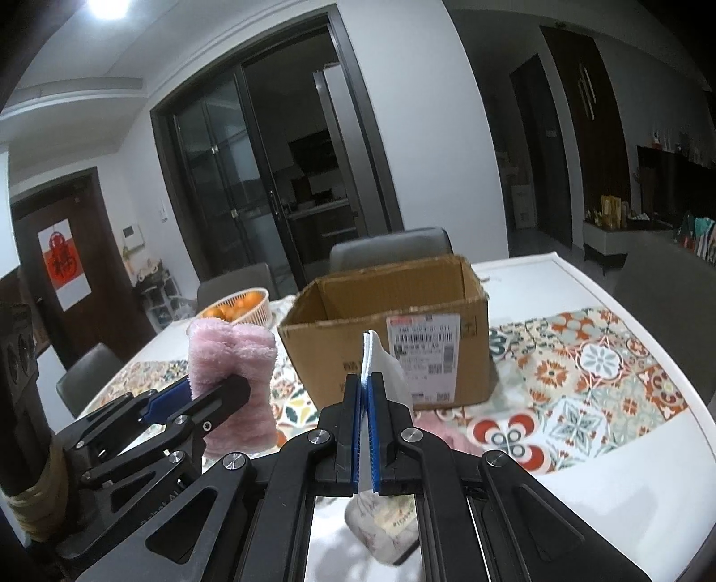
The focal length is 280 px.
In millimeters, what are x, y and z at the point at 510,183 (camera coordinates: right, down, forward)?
(1892, -1597, 2896)

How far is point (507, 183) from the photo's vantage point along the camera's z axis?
2910mm

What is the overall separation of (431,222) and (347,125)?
2.523ft

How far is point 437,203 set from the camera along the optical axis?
4.430 ft

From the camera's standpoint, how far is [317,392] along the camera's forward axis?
33.8 centimetres

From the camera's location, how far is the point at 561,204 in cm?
220.1

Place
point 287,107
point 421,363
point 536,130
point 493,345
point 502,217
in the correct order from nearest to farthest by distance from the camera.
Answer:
1. point 421,363
2. point 493,345
3. point 502,217
4. point 536,130
5. point 287,107

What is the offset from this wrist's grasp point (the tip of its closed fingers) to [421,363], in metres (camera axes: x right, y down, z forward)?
(0.062, 0.023, 0.158)

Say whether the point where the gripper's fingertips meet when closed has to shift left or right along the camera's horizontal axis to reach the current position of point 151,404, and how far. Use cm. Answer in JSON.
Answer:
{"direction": "left", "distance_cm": 11.9}

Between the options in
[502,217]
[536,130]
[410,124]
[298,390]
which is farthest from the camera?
[536,130]

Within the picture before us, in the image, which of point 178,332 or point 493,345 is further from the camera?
point 178,332

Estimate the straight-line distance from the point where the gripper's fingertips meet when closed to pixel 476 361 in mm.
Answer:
192

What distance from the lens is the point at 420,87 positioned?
41.39 inches

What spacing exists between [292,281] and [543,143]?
2.964 m

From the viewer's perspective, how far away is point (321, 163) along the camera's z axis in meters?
3.246

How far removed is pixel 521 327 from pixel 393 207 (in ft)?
3.781

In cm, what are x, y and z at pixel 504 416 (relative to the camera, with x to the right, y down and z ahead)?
(17.0, 12.9, 28.0)

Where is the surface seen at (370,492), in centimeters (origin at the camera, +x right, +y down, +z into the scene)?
(0.8, 17.5, 22.1)

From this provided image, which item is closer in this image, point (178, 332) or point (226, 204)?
point (178, 332)

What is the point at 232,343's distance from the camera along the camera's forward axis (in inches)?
5.49

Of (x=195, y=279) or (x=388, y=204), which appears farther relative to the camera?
(x=195, y=279)

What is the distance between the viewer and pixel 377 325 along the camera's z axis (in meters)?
0.272

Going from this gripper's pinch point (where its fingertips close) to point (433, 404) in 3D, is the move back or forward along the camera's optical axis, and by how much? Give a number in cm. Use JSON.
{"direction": "forward", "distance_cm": 18.8}

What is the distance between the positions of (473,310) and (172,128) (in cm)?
231.3

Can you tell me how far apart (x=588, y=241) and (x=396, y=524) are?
8.609ft

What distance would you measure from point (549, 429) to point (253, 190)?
6.113 feet

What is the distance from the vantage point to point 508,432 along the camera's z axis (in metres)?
0.259
